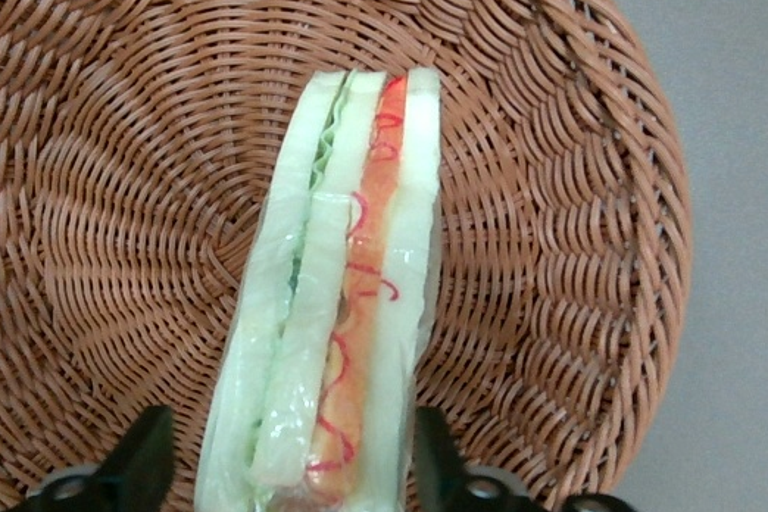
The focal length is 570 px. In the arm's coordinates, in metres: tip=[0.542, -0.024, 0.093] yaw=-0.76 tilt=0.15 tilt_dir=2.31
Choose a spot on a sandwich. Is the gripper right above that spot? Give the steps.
Sandwich: pixel (336, 370)
Spot straight below the gripper: (297, 427)
Error right in the picture ≈ 0.015 m
Error up in the picture ≈ 0.025 m
Picture right, in the arm's axes = (cos(yaw), sin(yaw)) = (cos(-0.76), sin(-0.76)) = (0.725, -0.689)
Picture up, in the arm's axes = (-sin(yaw), cos(yaw)) = (0.689, 0.725)
Move = error right × picture right + error up × picture up = 0.015 × (0.725, -0.689) + 0.025 × (0.689, 0.725) = (0.028, 0.008) m
Goal = tip + move = (0.542, -0.024) + (0.028, 0.008) = (0.570, -0.016) m
Length of the move = √(0.028² + 0.008²) = 0.029 m
Lined up (within 0.02 m)? 0.029 ≥ 0.02, so no
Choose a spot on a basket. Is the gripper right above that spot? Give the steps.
Basket: pixel (56, 209)
Spot straight below the gripper: (297, 427)
Error right in the picture ≈ -0.126 m
Error up in the picture ≈ 0.054 m
Picture right, in the arm's axes = (cos(yaw), sin(yaw)) = (cos(-0.76), sin(-0.76)) = (0.725, -0.689)
Picture up, in the arm's axes = (-sin(yaw), cos(yaw)) = (0.689, 0.725)
Move = error right × picture right + error up × picture up = -0.126 × (0.725, -0.689) + 0.054 × (0.689, 0.725) = (-0.054, 0.126) m
Goal = tip + move = (0.542, -0.024) + (-0.054, 0.126) = (0.488, 0.102) m
Length of the move = √((-0.054)² + 0.126²) = 0.137 m
Lined up (within 0.02 m)? 0.137 ≥ 0.02, so no
